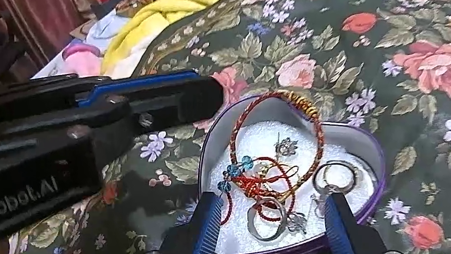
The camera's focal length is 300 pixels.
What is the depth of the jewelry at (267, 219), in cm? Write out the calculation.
Physical size ≈ 2.0 cm
Edge pixels: (247, 219), (287, 219)
Size in pixels = 287 - 247 = 40 px
Depth = focal length · physical size / size in pixels = 300 · 2.0 / 40 = 15.0 cm
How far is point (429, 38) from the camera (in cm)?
20.5
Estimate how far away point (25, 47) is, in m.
1.206
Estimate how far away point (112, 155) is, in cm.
8.2
